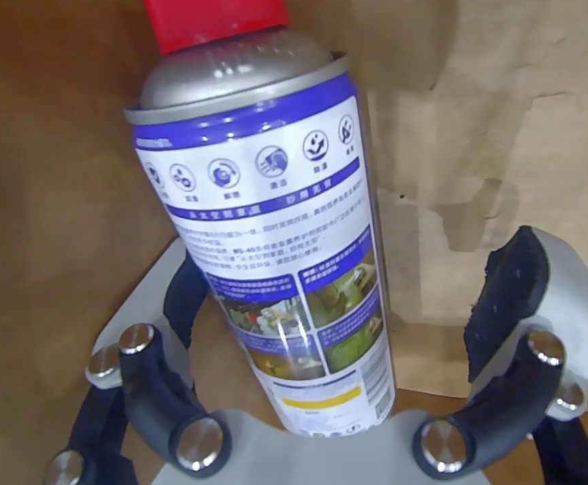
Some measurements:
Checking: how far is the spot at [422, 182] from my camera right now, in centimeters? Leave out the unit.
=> 12.1
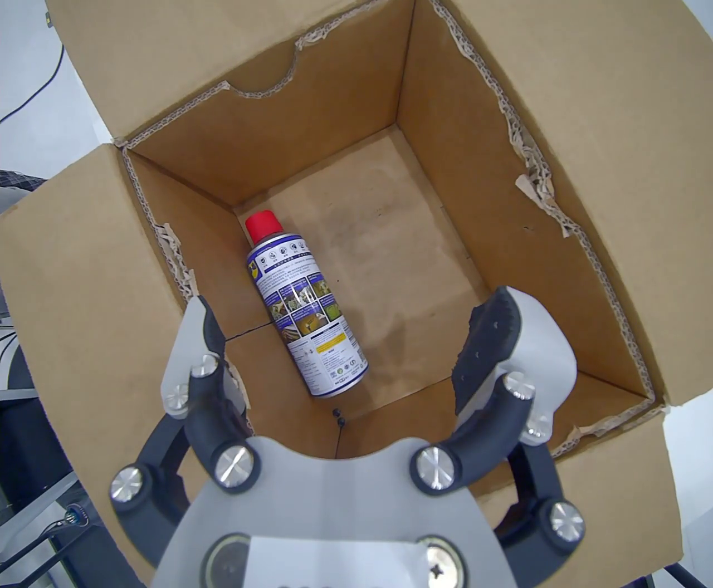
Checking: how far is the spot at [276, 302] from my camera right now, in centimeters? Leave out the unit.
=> 25.1
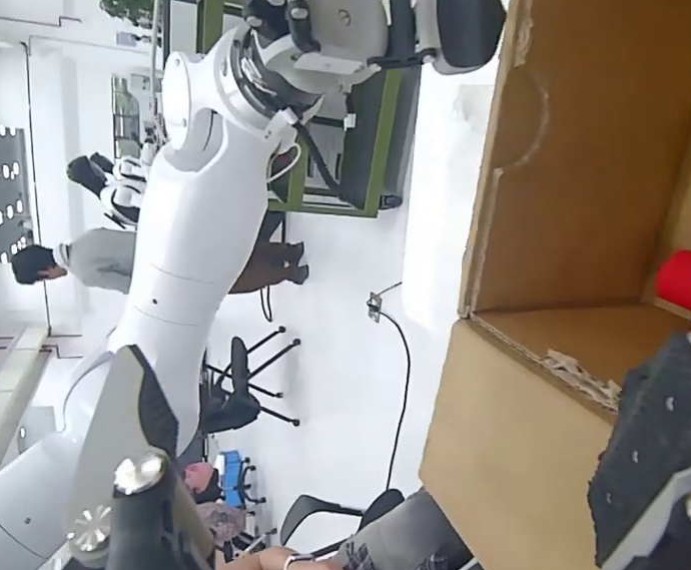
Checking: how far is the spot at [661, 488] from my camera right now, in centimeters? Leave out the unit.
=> 6.8
